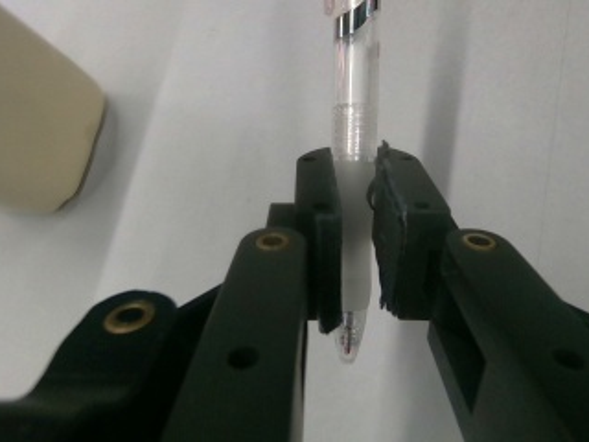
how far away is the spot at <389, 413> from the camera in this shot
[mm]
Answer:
Around 152mm.
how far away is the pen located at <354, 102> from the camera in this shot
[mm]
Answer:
Around 94mm.
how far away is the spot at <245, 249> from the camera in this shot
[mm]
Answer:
Around 77mm.
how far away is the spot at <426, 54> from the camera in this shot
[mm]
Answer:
Around 186mm.
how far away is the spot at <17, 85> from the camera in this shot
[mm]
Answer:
Around 181mm.
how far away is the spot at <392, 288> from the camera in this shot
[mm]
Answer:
Around 86mm.
